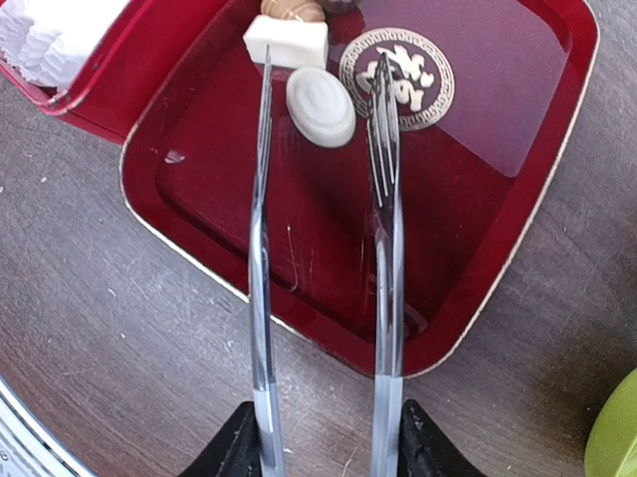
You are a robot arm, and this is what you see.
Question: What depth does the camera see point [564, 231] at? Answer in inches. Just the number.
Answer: 6

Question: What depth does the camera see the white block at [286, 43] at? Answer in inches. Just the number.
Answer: 5

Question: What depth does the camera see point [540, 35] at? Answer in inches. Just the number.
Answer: 6

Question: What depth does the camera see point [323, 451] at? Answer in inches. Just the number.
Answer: 6

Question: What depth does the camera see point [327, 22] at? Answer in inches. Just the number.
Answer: 6

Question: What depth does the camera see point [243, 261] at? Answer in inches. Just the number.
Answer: 6

